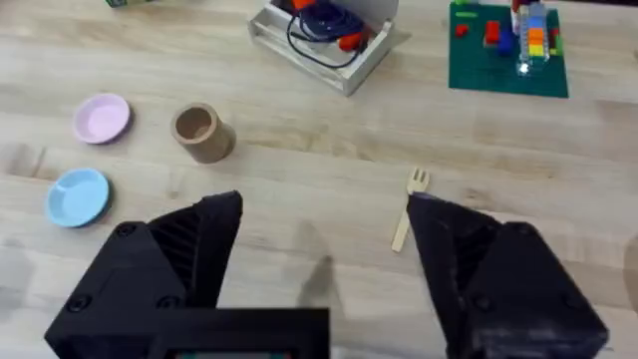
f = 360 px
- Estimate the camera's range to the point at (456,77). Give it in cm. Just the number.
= 52
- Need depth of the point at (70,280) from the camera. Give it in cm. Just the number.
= 44
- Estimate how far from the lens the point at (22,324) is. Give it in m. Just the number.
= 0.42
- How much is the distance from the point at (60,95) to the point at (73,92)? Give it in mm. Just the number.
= 19
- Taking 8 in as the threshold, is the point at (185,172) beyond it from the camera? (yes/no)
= yes
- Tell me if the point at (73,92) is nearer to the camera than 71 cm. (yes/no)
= yes
